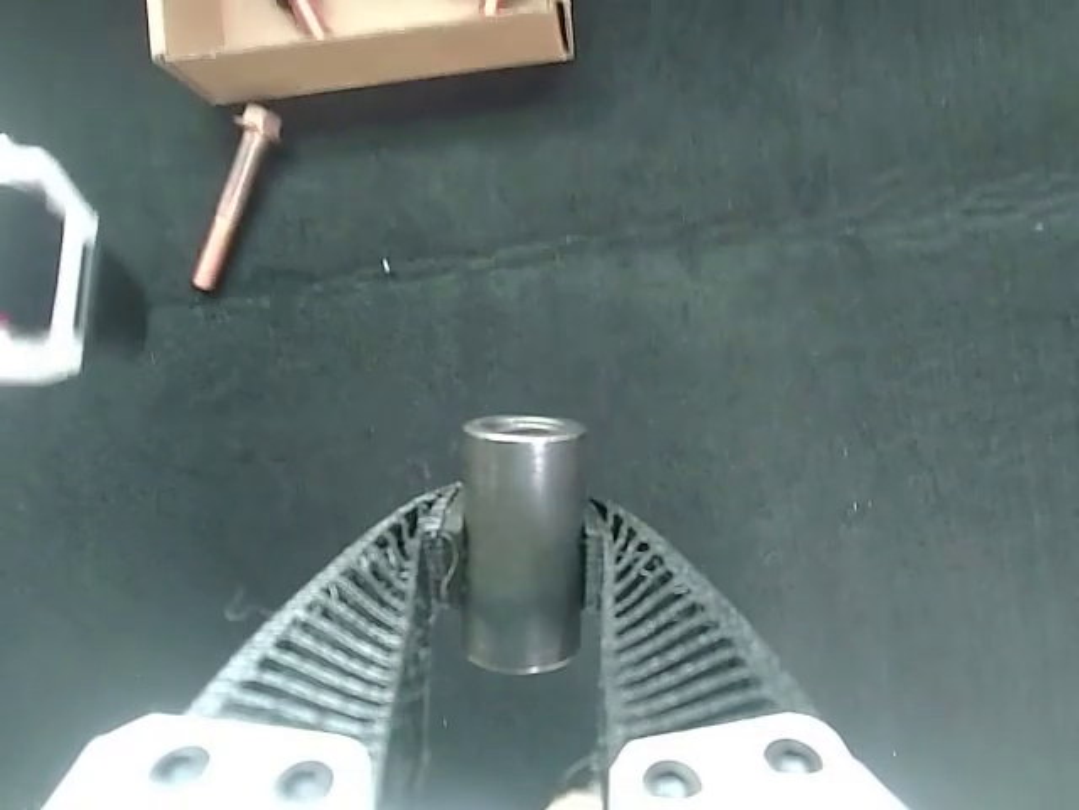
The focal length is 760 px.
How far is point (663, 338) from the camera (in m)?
0.30
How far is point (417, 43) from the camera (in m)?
0.28
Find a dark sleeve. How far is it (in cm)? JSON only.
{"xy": [521, 566], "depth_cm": 12.3}
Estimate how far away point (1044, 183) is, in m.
0.28
